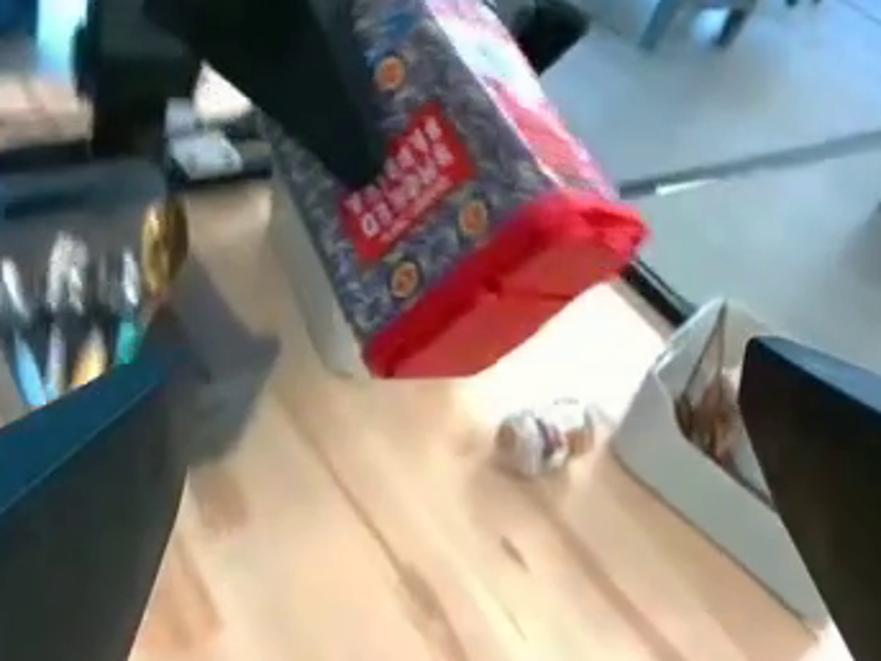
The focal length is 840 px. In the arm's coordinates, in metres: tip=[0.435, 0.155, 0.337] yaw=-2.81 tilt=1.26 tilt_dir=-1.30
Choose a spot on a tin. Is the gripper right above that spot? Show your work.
Tin: pixel (454, 175)
Spot straight below the gripper: below the picture
Offset right in the picture ≈ 0.002 m
Offset up in the picture ≈ 0.072 m
Picture right, in the arm's axes = (cos(yaw), sin(yaw)) = (cos(-2.81), sin(-2.81)) = (-0.946, -0.326)
Picture up, in the arm's axes = (-sin(yaw), cos(yaw)) = (0.326, -0.946)
Move = offset right × picture right + offset up × picture up = 0.002 × (-0.946, -0.326) + 0.072 × (0.326, -0.946) = (0.022, -0.069) m
New position = tip + move = (0.435, 0.155) + (0.022, -0.069) = (0.457, 0.086) m
Distance to move = √(0.022² + (-0.069)²) = 0.072 m
Lined up (within 0.02 m)? 0.072 ≥ 0.02, so no
